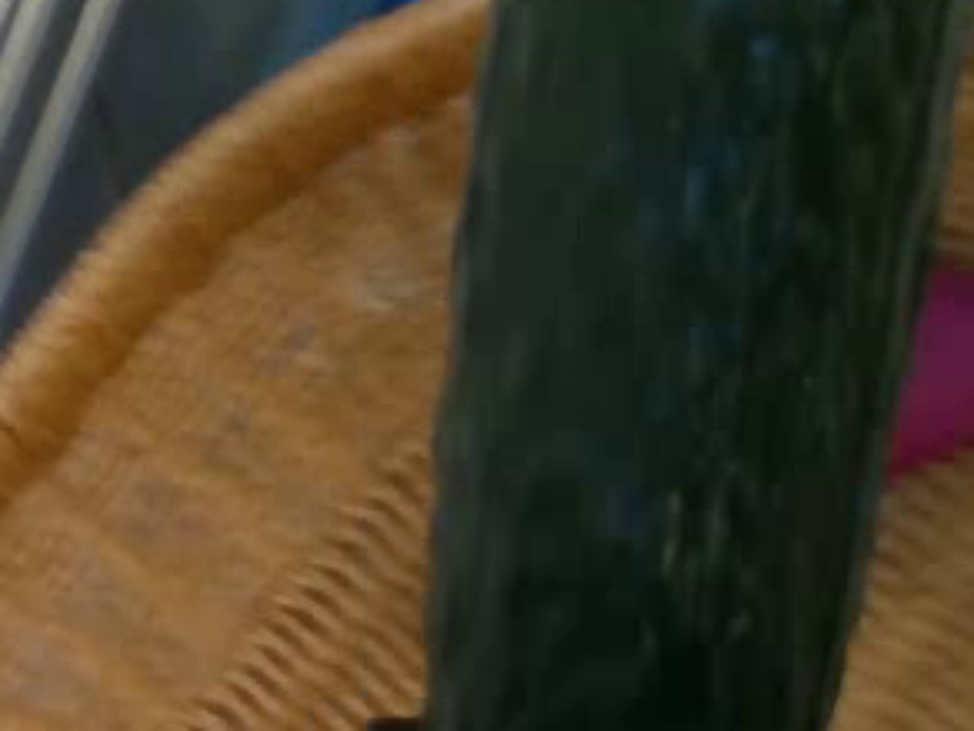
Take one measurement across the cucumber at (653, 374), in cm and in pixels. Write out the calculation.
True size ≈ 3.1 cm
Edges: (450, 333), (888, 423)
Size in pixels = sqrt((888 - 450)^2 + (423 - 333)^2) = 447 px
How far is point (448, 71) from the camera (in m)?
0.362
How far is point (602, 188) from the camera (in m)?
0.135
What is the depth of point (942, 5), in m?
0.133
